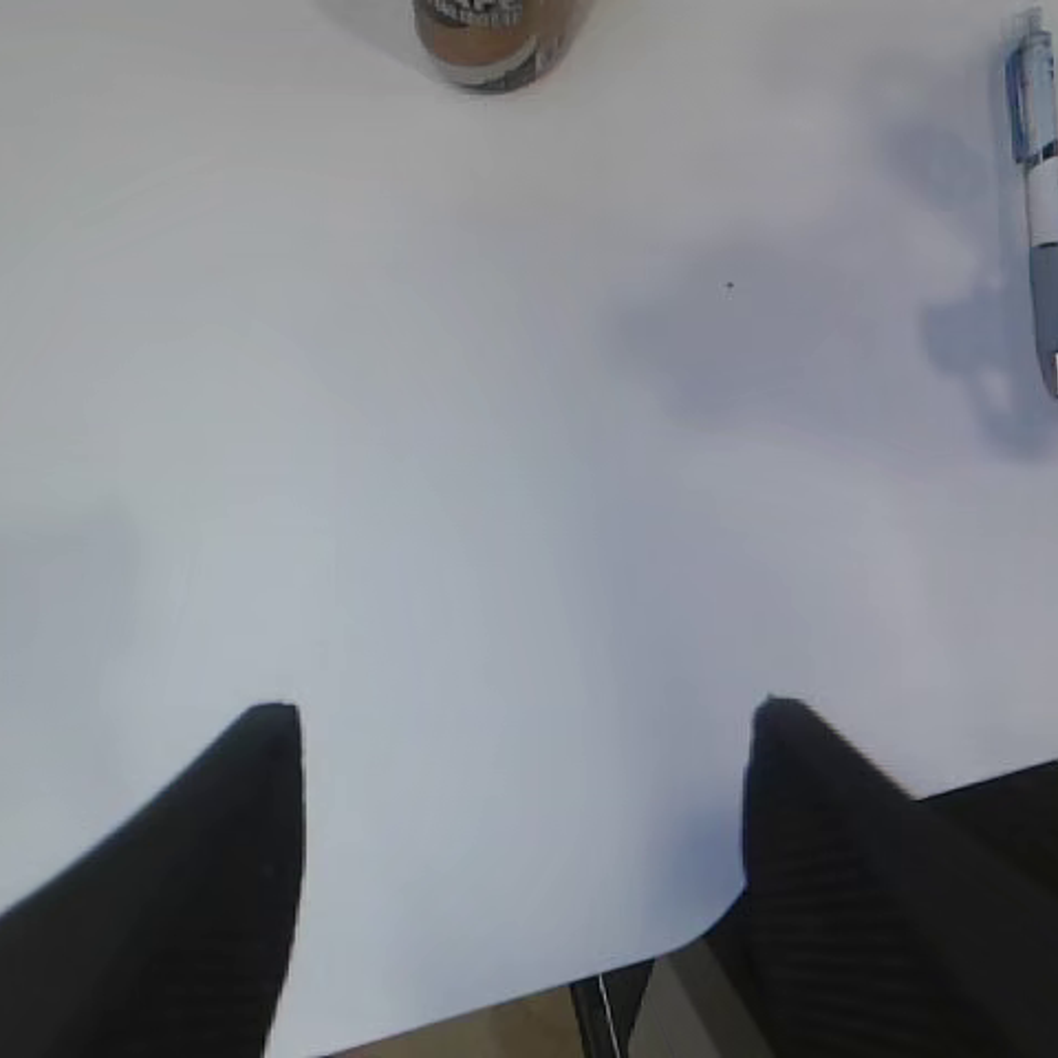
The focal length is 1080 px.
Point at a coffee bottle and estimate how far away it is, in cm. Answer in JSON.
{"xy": [492, 45], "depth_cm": 37.3}
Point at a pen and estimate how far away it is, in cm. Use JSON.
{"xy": [1030, 65], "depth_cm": 40.4}
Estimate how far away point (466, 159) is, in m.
0.41
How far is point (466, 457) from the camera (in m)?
0.39
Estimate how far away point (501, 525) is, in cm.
38.6
